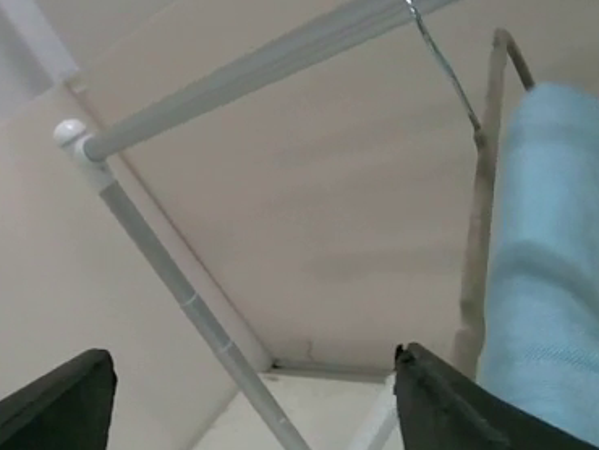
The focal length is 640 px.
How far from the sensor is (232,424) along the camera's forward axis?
972 mm

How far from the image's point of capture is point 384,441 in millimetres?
766

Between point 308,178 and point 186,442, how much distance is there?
484 mm

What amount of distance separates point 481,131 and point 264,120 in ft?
0.890

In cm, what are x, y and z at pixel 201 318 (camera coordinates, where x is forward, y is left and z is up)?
(60.0, 9.3, -8.9)

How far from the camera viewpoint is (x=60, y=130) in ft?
1.740

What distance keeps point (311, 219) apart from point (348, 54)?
9.47 inches

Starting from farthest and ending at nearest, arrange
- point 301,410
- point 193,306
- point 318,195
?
point 301,410, point 318,195, point 193,306

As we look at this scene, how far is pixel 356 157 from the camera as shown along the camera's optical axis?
698mm

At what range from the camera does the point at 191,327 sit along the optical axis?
100.8cm

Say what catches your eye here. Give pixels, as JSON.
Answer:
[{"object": "hanger", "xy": [484, 191]}]

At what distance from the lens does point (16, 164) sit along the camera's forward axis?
868 millimetres

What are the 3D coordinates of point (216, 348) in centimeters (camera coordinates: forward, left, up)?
(61.7, 8.2, -12.1)

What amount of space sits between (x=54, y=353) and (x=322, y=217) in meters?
0.419

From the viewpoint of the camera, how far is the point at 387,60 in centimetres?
60.3

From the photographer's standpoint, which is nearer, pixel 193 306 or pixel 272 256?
pixel 193 306

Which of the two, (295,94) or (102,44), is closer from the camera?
(295,94)

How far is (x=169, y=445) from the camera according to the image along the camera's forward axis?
95.3cm
